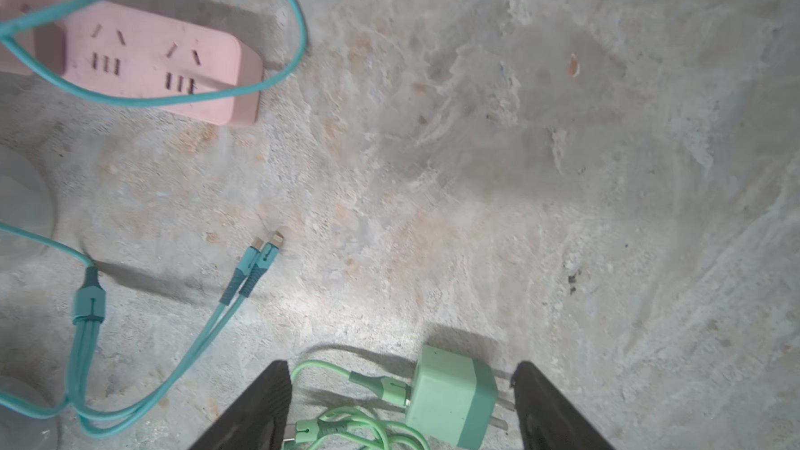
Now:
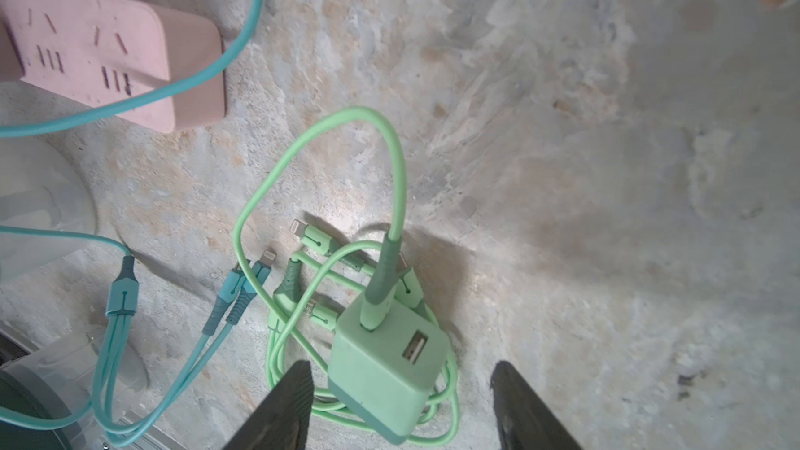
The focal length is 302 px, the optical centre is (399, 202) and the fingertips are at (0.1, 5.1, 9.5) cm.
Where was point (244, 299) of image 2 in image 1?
[256, 274]
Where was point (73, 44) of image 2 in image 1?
[142, 54]
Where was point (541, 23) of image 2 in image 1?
[477, 75]
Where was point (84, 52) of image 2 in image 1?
[152, 61]
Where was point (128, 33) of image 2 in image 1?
[207, 51]
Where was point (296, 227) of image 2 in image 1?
[306, 211]
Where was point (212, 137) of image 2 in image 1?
[235, 140]
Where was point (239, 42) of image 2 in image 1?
[287, 70]
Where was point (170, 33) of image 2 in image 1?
[243, 55]
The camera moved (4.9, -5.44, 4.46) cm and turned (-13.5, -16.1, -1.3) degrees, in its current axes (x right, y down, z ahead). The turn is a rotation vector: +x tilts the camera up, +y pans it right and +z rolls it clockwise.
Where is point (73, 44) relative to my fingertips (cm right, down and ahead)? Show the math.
Match in image 1: (142, 54)
Lens distortion: small
Without the rotation = (142, 54) rotated by (13.5, 16.1, 1.3) degrees = (242, -14)
Disparity in x = 242 - 73 = 169 px
Pixels from centre = 242 - 399 = -157 px
Depth = (focal length × move right - pixels from centre × move ahead) / disparity = (302 × 4.9 - (-157) × 4.46) / 169 = (1479.8 - (-700.22)) / 169 = 2180.02 / 169 = 12.9 cm
Right of the camera ≈ -13.9 cm
Down from the camera ≈ -6.4 cm
Offset = (right, down, depth) - fingertips = (-13.9, -6.4, 12.9) - (0.1, 5.1, 9.5) = (-14.0, -11.5, 3.4) cm
Between the fingers? no
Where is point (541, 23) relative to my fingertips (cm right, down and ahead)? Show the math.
Match in image 1: (477, 75)
Lens distortion: small, but non-square pixels can throw off triangulation
Depth ≈ 9.2 cm
Right of the camera ≈ 4.4 cm
Down from the camera ≈ -5.1 cm
Offset = (right, down, depth) - fingertips = (4.4, -5.1, 9.2) - (0.1, 5.1, 9.5) = (4.3, -10.2, -0.3) cm
Between the fingers? no
